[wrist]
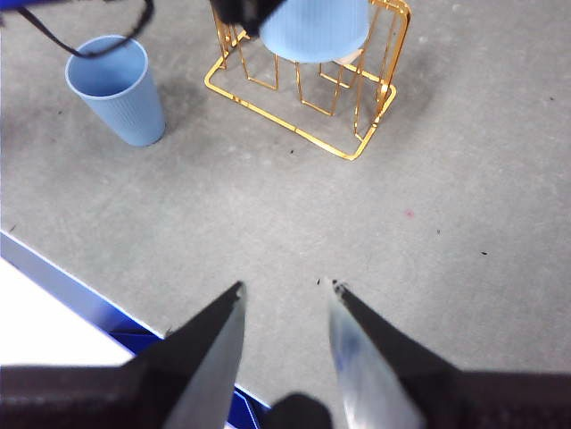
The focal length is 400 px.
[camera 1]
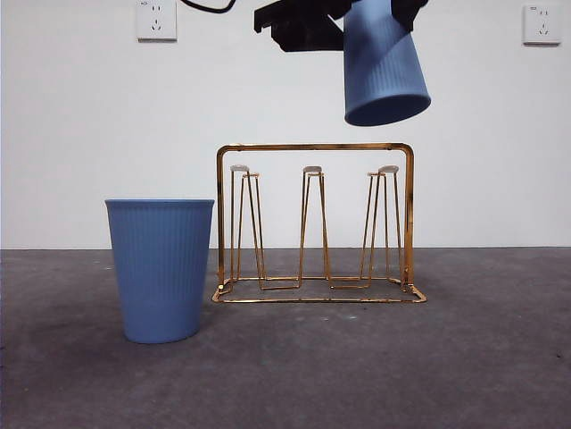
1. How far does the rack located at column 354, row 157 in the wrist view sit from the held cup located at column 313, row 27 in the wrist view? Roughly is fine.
~207 millimetres.
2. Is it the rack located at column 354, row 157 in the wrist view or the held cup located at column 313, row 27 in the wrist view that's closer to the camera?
The held cup.
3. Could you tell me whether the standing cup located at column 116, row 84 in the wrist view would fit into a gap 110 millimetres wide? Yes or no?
Yes.
